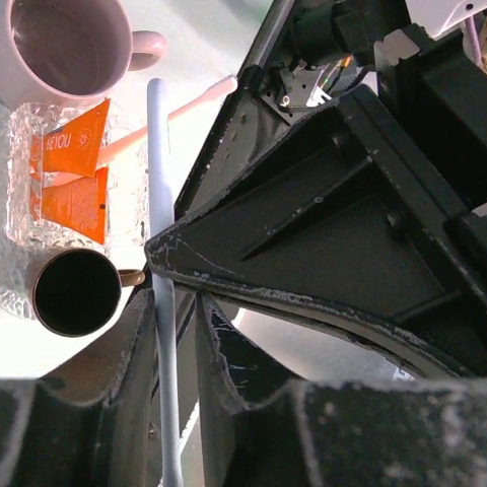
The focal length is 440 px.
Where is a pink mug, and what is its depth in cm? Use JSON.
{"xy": [63, 46], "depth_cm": 37.1}
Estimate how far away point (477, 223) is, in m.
0.089
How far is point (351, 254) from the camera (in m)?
0.121
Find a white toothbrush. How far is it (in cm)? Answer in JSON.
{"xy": [157, 172], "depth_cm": 16.0}
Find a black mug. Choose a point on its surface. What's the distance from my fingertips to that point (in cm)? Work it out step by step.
Where the fingertips would meet: at (176, 300), depth ~ 14.9 cm
Black mug: at (74, 292), depth ~ 37.2 cm
Forward = object depth - fingertip depth = 37.2 - 14.9 = 22.3 cm
Right of the fingertips ~ -8.9 cm
Down from the fingertips ~ 2.2 cm
Distance = sqrt(forward**2 + right**2 + down**2) = sqrt(22.3**2 + (-8.9)**2 + 2.2**2) = 24.1 cm
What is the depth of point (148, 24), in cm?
42.4
